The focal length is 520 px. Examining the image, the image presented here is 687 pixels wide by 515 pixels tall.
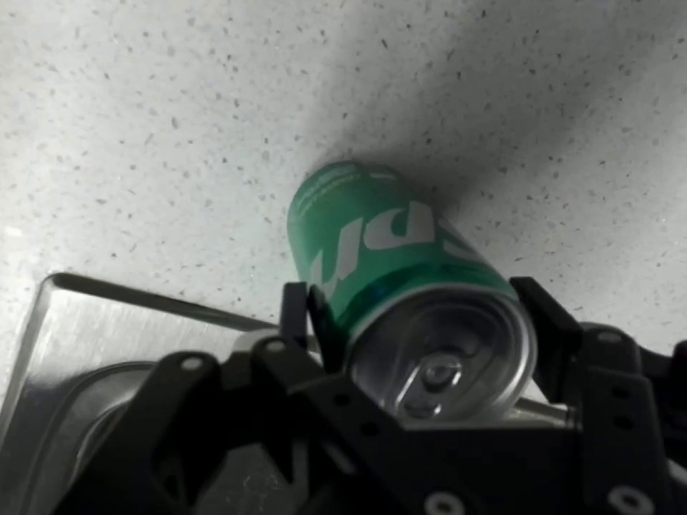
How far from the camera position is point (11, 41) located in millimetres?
175

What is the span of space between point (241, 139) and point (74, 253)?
0.09 meters

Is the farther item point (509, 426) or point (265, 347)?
point (265, 347)

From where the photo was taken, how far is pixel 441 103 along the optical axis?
0.700ft

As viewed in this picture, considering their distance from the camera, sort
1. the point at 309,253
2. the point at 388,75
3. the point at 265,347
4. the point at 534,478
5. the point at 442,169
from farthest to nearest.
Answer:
the point at 442,169, the point at 388,75, the point at 309,253, the point at 265,347, the point at 534,478

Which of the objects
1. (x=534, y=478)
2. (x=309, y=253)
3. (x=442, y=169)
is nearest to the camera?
(x=534, y=478)

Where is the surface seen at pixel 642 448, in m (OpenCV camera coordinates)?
(0.044, 0.028, 0.081)

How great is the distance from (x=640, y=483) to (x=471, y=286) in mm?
65

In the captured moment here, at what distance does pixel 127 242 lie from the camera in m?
0.21

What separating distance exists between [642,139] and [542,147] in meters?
0.05

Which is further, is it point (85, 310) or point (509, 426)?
point (85, 310)

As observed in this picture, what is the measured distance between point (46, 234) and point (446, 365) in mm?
166

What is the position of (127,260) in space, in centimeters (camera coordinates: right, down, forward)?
(-9.2, 0.1, 21.7)

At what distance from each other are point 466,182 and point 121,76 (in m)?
0.14

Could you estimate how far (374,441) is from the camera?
8.1 centimetres

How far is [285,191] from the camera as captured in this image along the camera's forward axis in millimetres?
217

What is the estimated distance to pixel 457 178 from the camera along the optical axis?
22.9cm

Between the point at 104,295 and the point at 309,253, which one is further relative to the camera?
the point at 104,295

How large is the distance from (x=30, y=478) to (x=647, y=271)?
0.33 m

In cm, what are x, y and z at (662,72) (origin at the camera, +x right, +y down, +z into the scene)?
(13.3, -7.7, 22.5)

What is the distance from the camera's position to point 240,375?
0.394ft

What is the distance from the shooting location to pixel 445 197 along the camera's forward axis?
23.2cm

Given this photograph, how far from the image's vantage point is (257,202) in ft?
0.71
